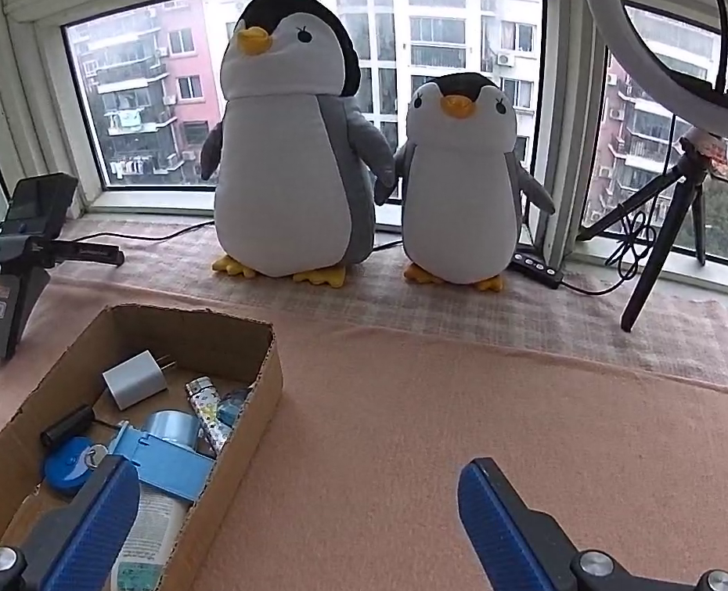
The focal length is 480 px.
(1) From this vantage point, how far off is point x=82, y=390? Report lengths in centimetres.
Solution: 35.0 cm.
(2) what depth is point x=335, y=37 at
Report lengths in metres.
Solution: 0.426 m.
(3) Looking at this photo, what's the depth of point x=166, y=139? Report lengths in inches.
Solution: 24.8 in.
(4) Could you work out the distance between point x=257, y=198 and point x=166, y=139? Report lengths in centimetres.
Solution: 26.8 cm.
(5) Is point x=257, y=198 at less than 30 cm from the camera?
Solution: No.
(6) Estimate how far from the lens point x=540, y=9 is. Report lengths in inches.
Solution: 16.7 in.
